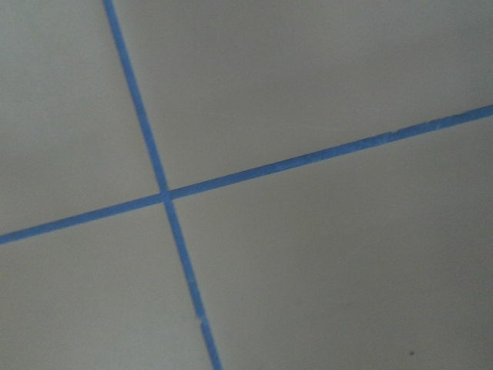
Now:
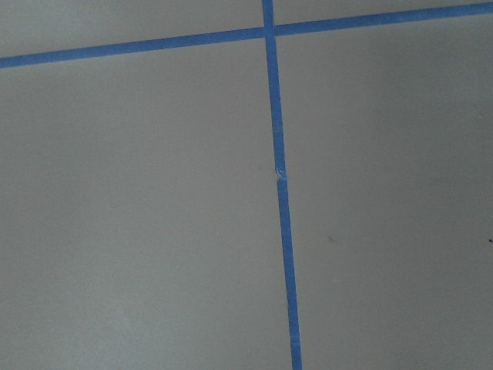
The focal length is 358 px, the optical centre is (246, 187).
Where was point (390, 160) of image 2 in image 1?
[298, 290]
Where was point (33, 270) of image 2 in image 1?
out of view
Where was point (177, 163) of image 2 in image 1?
[108, 325]
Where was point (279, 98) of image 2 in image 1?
[186, 253]
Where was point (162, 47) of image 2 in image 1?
[75, 226]
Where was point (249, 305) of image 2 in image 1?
out of view
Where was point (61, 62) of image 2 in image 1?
out of view
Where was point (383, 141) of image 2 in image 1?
[288, 274]
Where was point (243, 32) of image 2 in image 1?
[143, 201]
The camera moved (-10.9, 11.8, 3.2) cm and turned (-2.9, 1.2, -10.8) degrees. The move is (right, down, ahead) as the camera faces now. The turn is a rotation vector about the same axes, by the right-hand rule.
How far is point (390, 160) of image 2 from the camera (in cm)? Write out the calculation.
In image 1: (298, 290)
Lens distortion: small
Corrected for the turn = (298, 290) rotated by (2.9, -1.2, 10.8) degrees = (272, 278)
Disparity in x = 272 - 390 = -118 px
Pixels from centre = 272 - 246 = 26 px
Depth = (focal length × move right - pixels from centre × move ahead) / disparity = (358 × (-10.9) - 26 × 3.2) / (-118) = (-3902.2 - 83.2) / (-118) = -3985.4 / (-118) = 33.8 cm
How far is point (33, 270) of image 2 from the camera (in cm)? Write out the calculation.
In image 1: out of view, so can't triangulate
Depth by eye ≈ 36.2 cm
